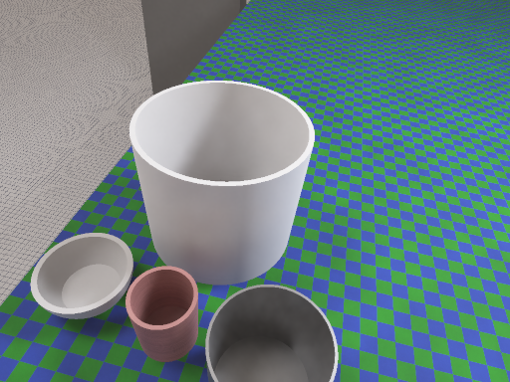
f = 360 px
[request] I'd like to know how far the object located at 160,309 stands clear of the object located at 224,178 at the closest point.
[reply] roughly 1.0 in
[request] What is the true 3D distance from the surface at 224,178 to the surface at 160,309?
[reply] roughly 7.2 in
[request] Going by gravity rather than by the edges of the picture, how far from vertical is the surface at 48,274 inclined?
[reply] roughly 17 degrees
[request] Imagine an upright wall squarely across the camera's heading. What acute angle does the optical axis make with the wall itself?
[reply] roughly 46 degrees
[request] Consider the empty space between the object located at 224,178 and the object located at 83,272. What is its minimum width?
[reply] roughly 1.0 in
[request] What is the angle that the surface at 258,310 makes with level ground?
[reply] roughly 88 degrees
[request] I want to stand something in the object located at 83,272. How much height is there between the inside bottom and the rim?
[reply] roughly 1.1 in
